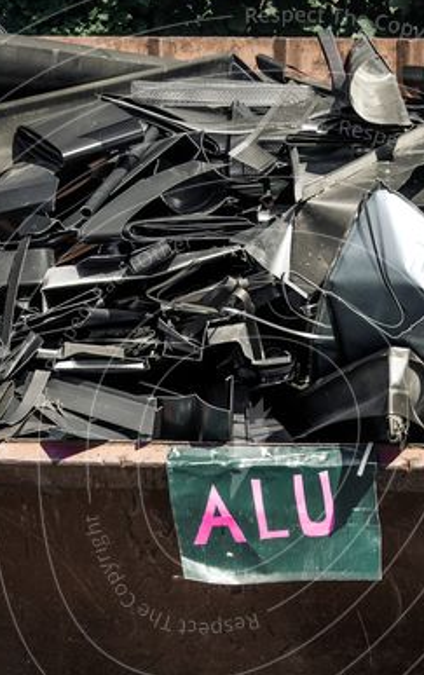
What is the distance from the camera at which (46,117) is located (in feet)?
18.2

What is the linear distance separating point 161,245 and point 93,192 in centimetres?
51

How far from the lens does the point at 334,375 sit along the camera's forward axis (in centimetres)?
436

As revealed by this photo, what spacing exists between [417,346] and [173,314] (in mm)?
691

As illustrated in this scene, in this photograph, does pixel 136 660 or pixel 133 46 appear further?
pixel 133 46

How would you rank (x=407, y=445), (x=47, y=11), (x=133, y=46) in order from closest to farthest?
1. (x=407, y=445)
2. (x=133, y=46)
3. (x=47, y=11)

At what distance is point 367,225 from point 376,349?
33 cm

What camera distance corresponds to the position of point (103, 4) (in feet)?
30.4

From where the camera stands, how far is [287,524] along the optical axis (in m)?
4.35

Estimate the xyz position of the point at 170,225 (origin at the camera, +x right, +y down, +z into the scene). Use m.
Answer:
(-0.12, -0.31, 4.88)

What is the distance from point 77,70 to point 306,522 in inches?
82.2

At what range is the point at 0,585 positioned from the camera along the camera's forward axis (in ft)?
14.9

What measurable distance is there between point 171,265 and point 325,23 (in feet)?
14.4

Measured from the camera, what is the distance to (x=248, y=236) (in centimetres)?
473

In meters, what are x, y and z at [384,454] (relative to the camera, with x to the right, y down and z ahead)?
(0.43, 0.29, 4.26)

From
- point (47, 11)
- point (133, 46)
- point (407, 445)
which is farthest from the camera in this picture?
point (47, 11)

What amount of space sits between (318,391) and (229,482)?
33 cm

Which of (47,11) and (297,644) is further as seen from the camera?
(47,11)

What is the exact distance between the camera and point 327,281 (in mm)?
4476

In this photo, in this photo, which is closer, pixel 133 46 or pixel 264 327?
pixel 264 327

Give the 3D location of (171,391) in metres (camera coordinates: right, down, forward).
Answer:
(-0.11, 0.14, 4.53)

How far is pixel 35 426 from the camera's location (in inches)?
173

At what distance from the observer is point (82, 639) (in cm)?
456
